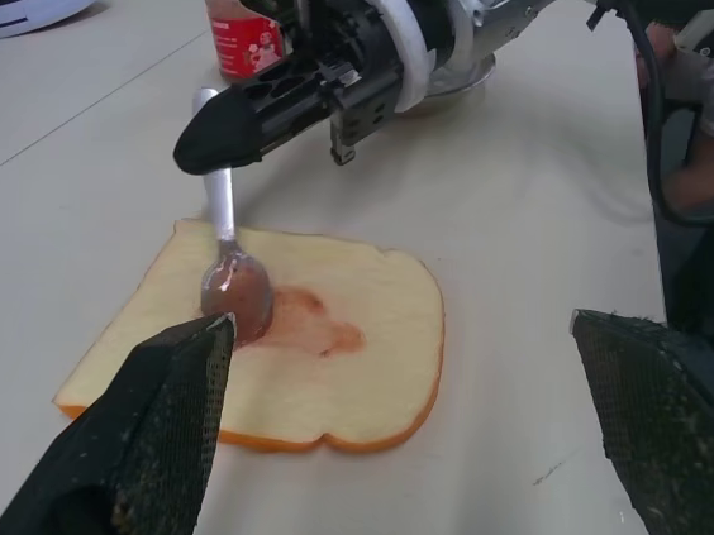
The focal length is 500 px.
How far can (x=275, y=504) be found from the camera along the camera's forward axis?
0.508 ft

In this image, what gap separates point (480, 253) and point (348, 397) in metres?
0.104

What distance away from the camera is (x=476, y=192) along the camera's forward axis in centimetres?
27.9

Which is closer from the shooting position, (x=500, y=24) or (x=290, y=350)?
(x=290, y=350)

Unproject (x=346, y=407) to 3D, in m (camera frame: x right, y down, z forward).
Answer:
(-0.004, 0.049, 0.173)

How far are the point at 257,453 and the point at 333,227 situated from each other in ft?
0.413

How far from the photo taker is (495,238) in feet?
0.818

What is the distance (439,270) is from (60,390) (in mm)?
163

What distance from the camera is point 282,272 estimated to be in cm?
22.4

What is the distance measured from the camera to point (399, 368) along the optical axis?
7.26 inches

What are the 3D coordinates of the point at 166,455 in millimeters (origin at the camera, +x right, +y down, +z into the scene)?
(-26, 26, 67)

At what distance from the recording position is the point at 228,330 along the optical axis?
10.1 centimetres

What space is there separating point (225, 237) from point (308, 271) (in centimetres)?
4.7

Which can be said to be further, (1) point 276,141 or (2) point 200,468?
(1) point 276,141

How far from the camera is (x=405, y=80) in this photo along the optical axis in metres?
0.221

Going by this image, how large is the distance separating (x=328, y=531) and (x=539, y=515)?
0.214 feet

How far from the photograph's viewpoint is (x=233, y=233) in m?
0.244

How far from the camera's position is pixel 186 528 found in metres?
0.072

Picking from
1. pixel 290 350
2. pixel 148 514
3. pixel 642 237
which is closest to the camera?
pixel 148 514

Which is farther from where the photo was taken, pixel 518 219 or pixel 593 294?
pixel 518 219

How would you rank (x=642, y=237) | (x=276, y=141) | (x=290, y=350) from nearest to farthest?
(x=290, y=350)
(x=276, y=141)
(x=642, y=237)

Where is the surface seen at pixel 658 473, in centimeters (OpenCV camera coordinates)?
(4.5, 3.1, 7.1)

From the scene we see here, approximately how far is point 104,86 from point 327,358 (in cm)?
33.9
